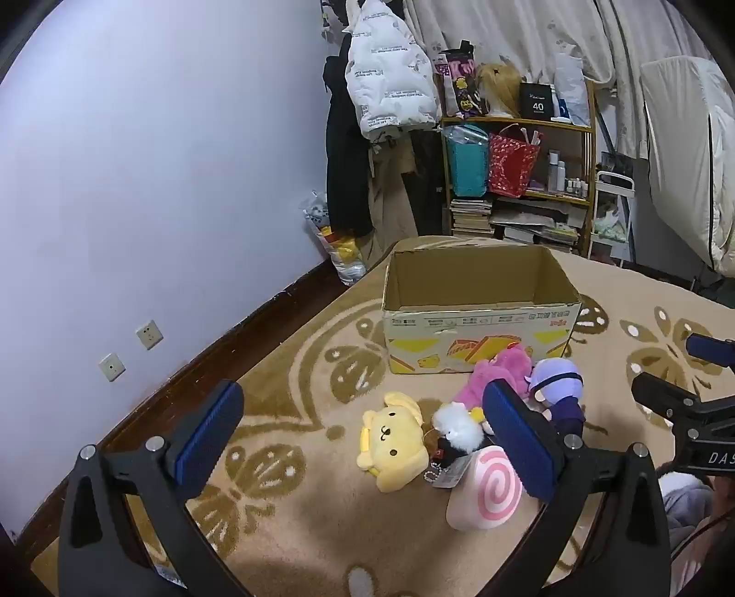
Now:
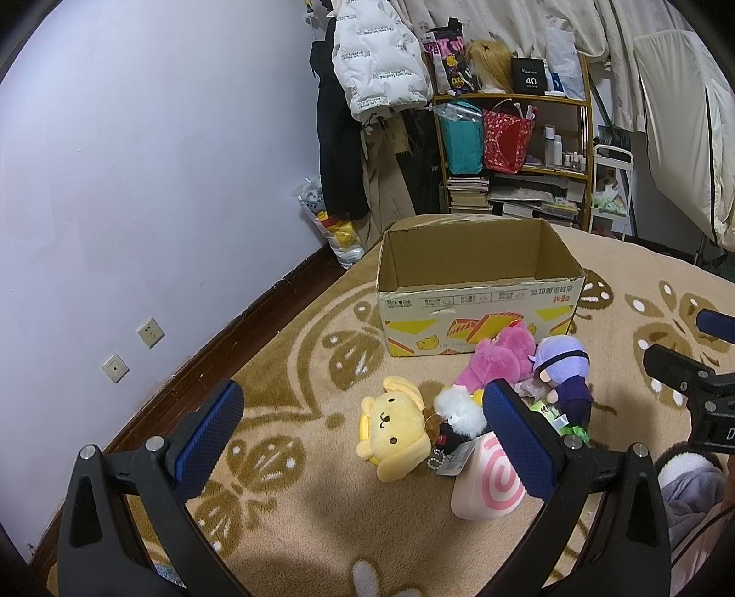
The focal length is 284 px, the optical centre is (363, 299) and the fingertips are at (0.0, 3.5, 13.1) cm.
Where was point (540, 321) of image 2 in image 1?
[537, 344]
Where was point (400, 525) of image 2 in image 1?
[397, 534]
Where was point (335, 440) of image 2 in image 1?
[335, 450]
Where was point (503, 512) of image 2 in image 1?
[497, 523]
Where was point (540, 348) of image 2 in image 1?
[536, 369]
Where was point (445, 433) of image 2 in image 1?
[443, 448]
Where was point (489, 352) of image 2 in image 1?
[488, 372]
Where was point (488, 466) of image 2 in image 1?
[483, 479]
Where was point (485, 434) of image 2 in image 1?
[481, 449]
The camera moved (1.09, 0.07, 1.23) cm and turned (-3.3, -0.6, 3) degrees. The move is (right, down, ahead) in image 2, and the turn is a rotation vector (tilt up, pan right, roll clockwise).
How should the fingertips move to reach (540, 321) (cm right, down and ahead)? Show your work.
Same point in image 1: (537, 344)
Lens distortion: too large to triangulate
Depth by eye ≈ 28.8 cm
Right of the camera ≈ 20.9 cm
Down from the camera ≈ 2.5 cm
Offset = (right, down, depth) - fingertips = (20.9, 2.5, 28.8) - (0.0, 3.5, 13.1) = (20.9, -1.0, 15.7) cm
If I closed now, would that point be between the fingertips? no
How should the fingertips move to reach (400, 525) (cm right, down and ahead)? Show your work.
Same point in image 1: (397, 534)
Lens distortion: too large to triangulate
Depth by eye ≈ 19.6 cm
Right of the camera ≈ 3.3 cm
Down from the camera ≈ 20.5 cm
Offset = (right, down, depth) - fingertips = (3.3, 20.5, 19.6) - (0.0, 3.5, 13.1) = (3.3, 17.0, 6.5) cm
If I closed now, would that point be between the fingertips? no
